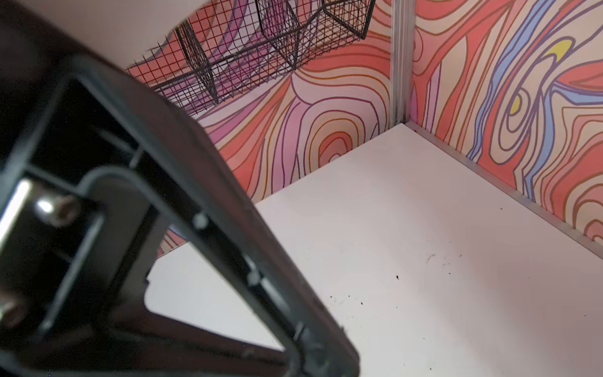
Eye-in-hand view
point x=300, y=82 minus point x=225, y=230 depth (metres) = 0.610
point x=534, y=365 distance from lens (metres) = 0.388
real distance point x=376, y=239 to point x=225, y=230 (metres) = 0.539
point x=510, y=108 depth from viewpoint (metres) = 0.571
